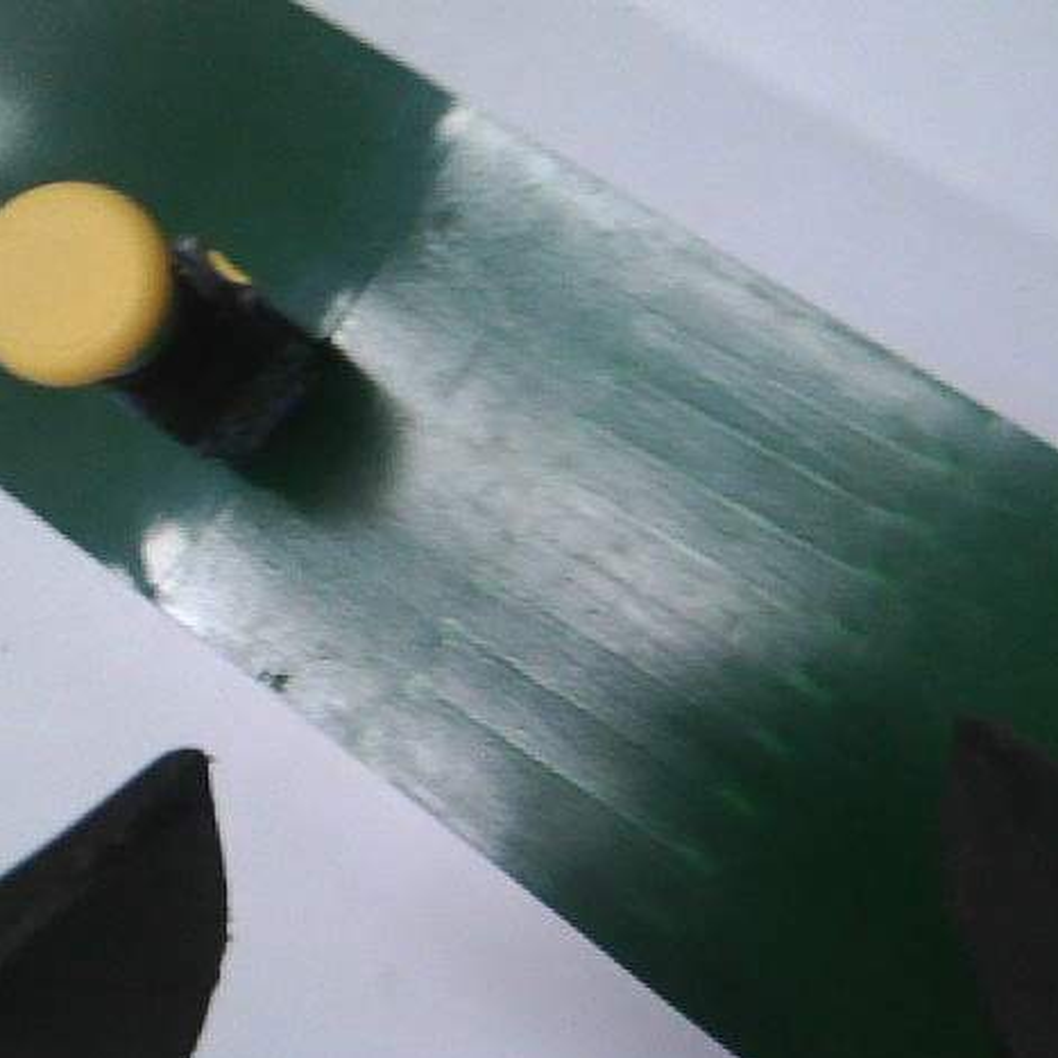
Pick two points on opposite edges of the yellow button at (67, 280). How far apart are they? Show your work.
Real size ≈ 3.2 cm
Opposite edges: (67, 182), (67, 386)
Size in pixels = 386 - 182 = 204 px
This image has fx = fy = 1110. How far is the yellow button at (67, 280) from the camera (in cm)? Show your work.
Distance from the camera = focal length * real size / size in pixels = 1110 * 3.2 / 204 = 17.4 cm
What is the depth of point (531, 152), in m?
0.274
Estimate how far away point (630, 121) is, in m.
0.344
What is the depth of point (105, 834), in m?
0.094
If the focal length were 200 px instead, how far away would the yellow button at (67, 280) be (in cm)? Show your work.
Distance from the camera = focal length * real size / size in pixels = 200 * 3.2 / 204 = 3.1 cm
